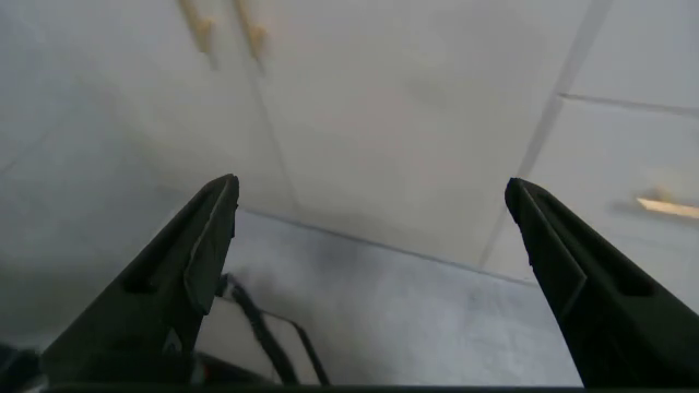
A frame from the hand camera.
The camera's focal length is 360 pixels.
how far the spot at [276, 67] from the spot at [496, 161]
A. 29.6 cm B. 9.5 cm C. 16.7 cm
A
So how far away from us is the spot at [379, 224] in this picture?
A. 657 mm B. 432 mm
A
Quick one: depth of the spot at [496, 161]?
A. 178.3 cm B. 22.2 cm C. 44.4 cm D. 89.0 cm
C
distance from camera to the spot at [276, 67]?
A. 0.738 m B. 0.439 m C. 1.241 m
B
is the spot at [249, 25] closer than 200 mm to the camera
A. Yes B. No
B
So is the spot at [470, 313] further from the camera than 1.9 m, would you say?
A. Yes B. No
B
